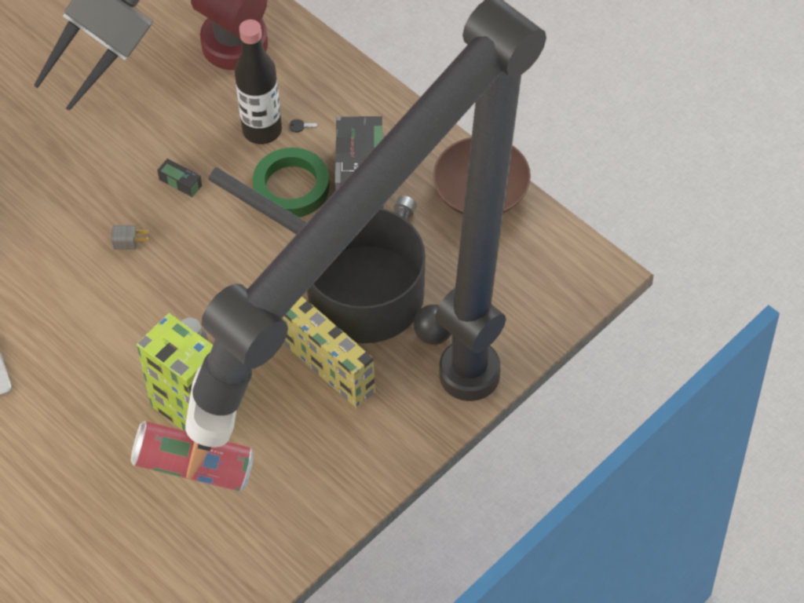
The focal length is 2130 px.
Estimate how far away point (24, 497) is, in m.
2.85
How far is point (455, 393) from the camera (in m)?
2.91
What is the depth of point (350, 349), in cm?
286.0
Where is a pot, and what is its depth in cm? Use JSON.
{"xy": [364, 272], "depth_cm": 303.2}
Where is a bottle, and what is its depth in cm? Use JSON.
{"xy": [257, 88], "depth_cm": 305.4}
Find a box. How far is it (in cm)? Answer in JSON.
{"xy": [330, 352], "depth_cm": 285.8}
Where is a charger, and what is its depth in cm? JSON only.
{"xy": [126, 237], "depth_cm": 304.2}
